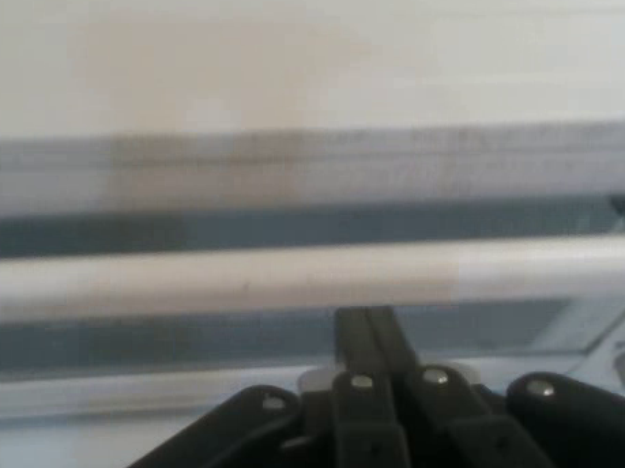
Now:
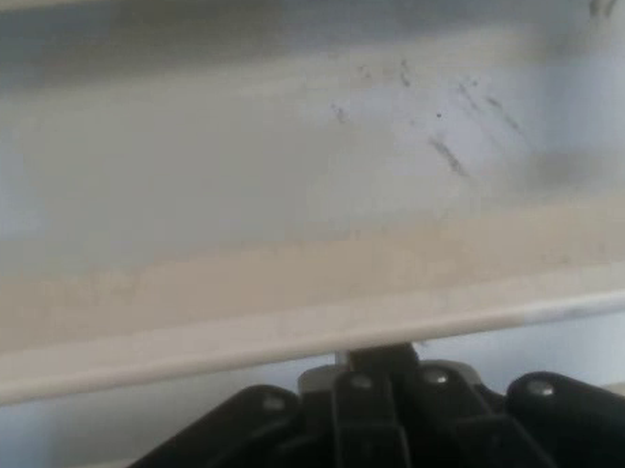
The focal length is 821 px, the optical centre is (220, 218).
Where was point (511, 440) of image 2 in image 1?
on the gripper
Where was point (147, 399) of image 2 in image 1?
out of view
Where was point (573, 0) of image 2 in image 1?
hidden
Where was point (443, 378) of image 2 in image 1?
on the gripper
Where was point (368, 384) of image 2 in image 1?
on the gripper
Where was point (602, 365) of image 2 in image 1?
out of view
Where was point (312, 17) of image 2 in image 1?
hidden
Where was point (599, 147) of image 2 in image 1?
out of view
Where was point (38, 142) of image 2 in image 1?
out of view
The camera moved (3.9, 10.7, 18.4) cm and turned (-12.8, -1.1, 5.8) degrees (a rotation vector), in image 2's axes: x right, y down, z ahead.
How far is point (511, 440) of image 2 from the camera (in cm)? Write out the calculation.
Match in image 1: it moves with the camera, so can't triangulate
Depth by eye ~ 11.2 cm
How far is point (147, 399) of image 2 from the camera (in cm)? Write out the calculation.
Match in image 1: out of view, so can't triangulate
Depth by eye ~ 34.5 cm
